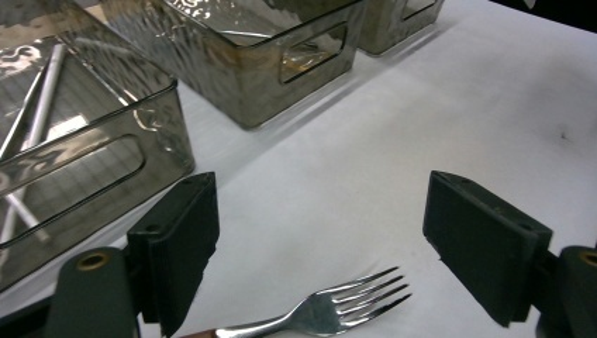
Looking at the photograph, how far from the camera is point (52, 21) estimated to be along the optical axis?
30.4cm

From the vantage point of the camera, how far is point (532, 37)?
411 millimetres

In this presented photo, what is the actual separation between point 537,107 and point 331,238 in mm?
270

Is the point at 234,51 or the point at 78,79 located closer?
the point at 234,51

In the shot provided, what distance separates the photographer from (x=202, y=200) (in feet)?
0.273

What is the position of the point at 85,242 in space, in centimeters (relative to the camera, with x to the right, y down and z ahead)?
(-13.2, 4.5, 18.8)

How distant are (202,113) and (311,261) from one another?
0.162 m

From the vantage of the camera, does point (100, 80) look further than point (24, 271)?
Yes

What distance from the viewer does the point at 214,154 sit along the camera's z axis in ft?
0.793

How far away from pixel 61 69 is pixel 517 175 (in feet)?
1.384

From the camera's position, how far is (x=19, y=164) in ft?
0.438

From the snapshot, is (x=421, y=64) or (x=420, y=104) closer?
(x=420, y=104)

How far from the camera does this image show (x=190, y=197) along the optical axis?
0.080m

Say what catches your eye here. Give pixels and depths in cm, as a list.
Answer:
- steel fork (338, 304): 17.5 cm

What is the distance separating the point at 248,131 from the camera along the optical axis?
10.23 inches

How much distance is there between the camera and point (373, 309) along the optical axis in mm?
176

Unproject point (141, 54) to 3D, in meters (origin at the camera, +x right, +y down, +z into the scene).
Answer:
(-0.098, -0.072, 0.189)
